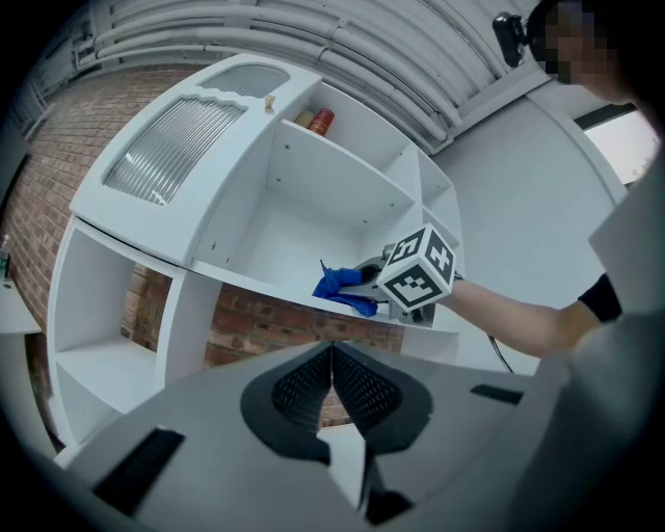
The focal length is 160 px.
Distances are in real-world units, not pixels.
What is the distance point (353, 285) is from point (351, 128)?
58.7 centimetres

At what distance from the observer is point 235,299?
0.431 metres

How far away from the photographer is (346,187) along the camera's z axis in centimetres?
40.4

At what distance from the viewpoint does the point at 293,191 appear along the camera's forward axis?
46.5 cm

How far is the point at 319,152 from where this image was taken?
311 mm

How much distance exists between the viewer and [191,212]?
0.153m

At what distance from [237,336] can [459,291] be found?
0.555 metres

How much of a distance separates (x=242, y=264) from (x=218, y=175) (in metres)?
0.276

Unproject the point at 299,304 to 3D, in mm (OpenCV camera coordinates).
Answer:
(-108, 137, 515)

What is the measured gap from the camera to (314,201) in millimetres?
491

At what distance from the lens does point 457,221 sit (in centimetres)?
53.0

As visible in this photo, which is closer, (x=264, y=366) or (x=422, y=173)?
(x=264, y=366)

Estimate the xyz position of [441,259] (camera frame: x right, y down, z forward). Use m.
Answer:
(0.126, -0.006, 0.160)

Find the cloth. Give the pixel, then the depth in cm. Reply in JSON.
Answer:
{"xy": [338, 284], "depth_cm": 28.7}

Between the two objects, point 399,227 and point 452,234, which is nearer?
point 399,227

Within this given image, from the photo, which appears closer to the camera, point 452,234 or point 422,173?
point 452,234

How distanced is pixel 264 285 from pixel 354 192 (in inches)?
13.77

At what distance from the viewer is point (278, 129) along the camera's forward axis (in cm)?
26.4
